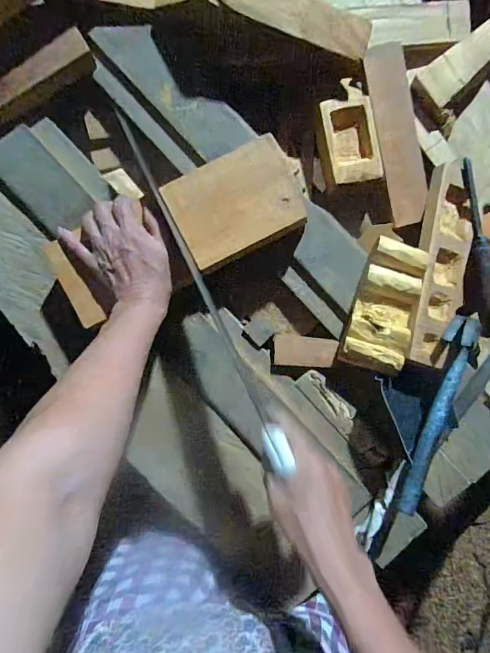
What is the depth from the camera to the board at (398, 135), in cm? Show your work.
Edge pixels: (380, 44), (412, 224)
True span parallel to the image plane ≈ 23.2 cm
Span in the image = √((412 - 380)² + (224 - 44)²) = 183 px
Focal length ≈ 400 px
Distance = focal length × true span / span in the image = 400 × 23.2 / 183 = 50.7 cm
